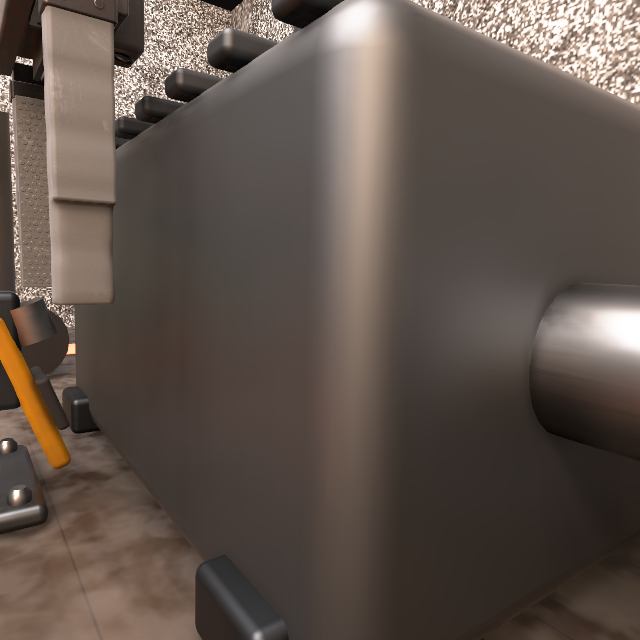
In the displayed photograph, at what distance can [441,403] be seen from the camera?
178 mm

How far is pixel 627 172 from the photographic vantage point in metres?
0.237

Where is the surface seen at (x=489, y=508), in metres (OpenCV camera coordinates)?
(0.068, 0.076, 0.202)

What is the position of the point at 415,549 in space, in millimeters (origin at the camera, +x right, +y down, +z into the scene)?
(34, 81, 178)

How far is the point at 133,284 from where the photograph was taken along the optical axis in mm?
339

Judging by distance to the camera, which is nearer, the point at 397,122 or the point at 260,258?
the point at 397,122

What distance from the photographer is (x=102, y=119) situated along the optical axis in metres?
0.212

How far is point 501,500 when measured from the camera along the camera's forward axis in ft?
0.677

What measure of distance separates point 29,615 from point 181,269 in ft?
0.592

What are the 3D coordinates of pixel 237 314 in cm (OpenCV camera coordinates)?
(-3.5, -0.2, 21.2)

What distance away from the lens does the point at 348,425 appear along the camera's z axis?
16.5cm

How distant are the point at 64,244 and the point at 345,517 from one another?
0.159 m

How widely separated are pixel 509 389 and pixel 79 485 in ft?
1.057

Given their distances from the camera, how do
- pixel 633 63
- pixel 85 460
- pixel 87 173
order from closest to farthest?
pixel 87 173
pixel 85 460
pixel 633 63

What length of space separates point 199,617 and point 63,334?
1.946 feet

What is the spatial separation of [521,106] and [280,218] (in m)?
0.098

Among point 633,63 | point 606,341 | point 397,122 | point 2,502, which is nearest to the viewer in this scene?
point 397,122

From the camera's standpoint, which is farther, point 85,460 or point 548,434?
point 85,460

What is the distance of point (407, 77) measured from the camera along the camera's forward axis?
15.4 centimetres

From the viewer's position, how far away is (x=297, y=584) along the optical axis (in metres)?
0.182

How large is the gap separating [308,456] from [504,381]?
0.084 meters

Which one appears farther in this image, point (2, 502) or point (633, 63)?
point (633, 63)

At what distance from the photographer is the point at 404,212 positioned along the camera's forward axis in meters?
0.159
